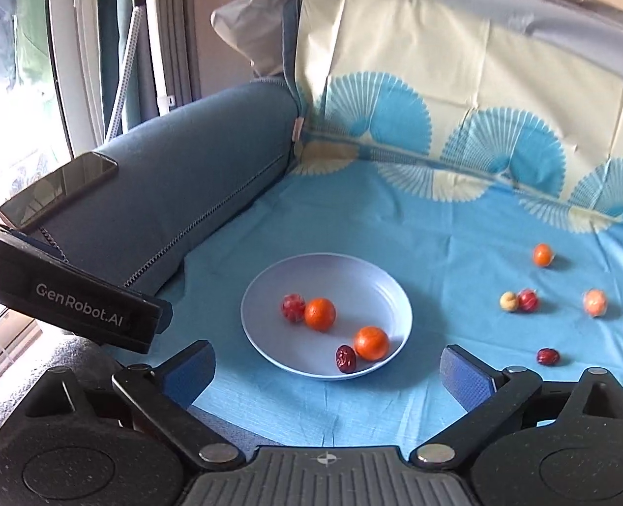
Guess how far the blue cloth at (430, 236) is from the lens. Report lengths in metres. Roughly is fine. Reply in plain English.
About 0.58 m.
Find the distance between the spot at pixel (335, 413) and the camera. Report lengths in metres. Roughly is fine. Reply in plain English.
0.34 m from the camera.
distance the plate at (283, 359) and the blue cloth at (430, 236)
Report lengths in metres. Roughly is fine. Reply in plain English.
roughly 0.33 m
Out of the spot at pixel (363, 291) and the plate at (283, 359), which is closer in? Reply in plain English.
The plate at (283, 359), it seems.
